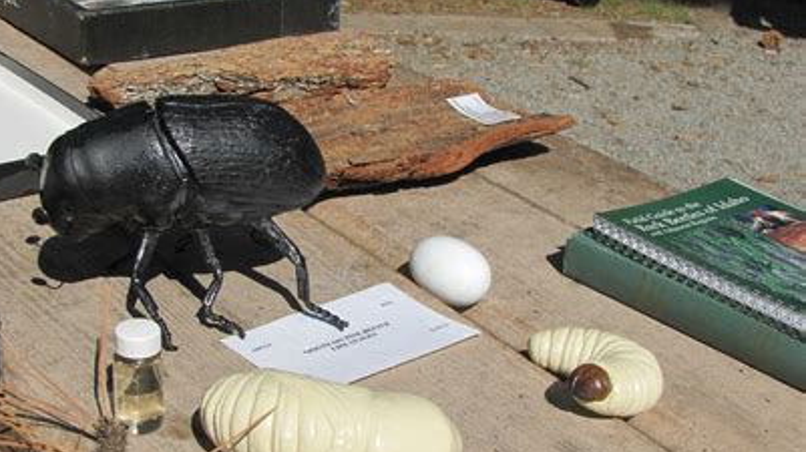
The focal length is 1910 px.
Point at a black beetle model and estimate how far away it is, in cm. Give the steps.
Location: (183, 181)
Edge pixels: (31, 161), (320, 189)
Size in the image = sqrt((320 - 31)^2 + (189 - 161)^2) = 290 px
Actual size: about 17.1 cm
Distance = focal length * actual size / size in the image = 1910 * 17.1 / 290 = 112.6 cm
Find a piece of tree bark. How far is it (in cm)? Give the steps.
Location: (254, 69)
Edge pixels: (89, 85), (390, 57)
Size in the image = sqrt((390 - 89)^2 + (85 - 57)^2) = 302 px
Actual size: about 23.2 cm
Distance = focal length * actual size / size in the image = 1910 * 23.2 / 302 = 146.7 cm
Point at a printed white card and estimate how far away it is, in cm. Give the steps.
Location: (354, 344)
Edge pixels: (230, 348), (477, 330)
Size in the image = sqrt((477 - 230)^2 + (348 - 330)^2) = 248 px
Actual size: about 15.0 cm
Distance = focal length * actual size / size in the image = 1910 * 15.0 / 248 = 115.5 cm
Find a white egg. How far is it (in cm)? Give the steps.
Location: (451, 270)
Edge pixels: (415, 250), (487, 290)
Size in the image = sqrt((487 - 415)^2 + (290 - 250)^2) = 82 px
Actual size: about 5.2 cm
Distance = focal length * actual size / size in the image = 1910 * 5.2 / 82 = 121.1 cm
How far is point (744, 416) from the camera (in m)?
1.115
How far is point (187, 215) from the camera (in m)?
1.136
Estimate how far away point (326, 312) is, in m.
1.173
